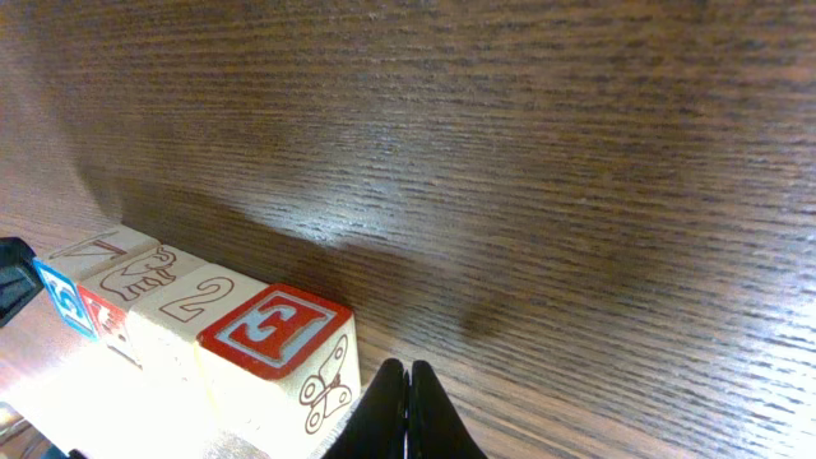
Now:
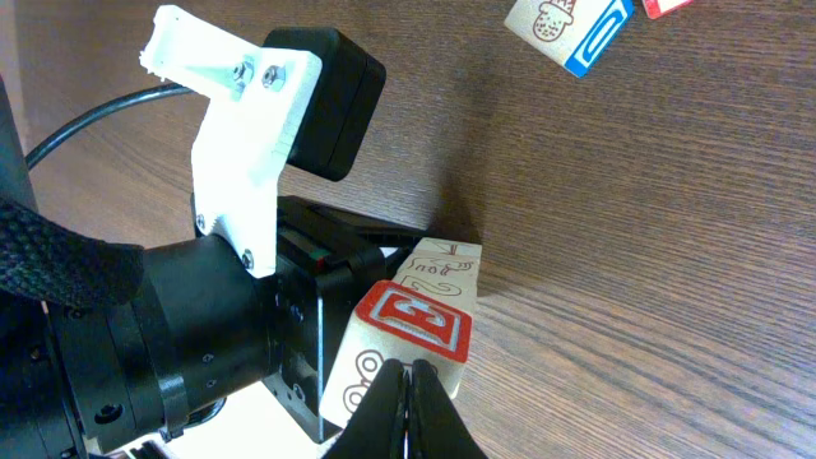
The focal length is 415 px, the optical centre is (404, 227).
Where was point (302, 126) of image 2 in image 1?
out of view
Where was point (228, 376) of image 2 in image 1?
out of view
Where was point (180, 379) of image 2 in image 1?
out of view
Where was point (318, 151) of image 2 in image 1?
moved
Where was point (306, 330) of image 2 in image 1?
out of view
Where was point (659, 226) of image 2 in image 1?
[181, 163]
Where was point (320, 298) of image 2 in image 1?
out of view
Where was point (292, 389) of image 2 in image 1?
out of view
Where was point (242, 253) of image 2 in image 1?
out of view
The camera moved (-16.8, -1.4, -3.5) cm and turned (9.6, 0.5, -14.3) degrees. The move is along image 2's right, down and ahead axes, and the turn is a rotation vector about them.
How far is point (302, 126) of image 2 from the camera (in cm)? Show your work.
In image 1: out of view, so can't triangulate
Depth by eye ≈ 11.9 cm
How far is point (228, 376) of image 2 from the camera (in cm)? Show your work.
In image 1: out of view, so can't triangulate
Depth by eye ≈ 13.1 cm
